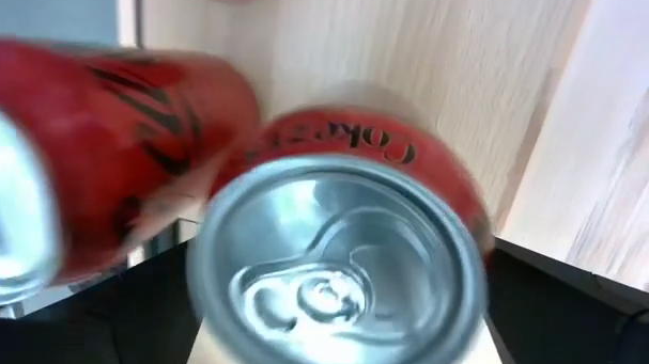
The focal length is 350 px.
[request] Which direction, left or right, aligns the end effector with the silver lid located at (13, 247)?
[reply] left
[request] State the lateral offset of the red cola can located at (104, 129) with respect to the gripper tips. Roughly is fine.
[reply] left: 6 cm
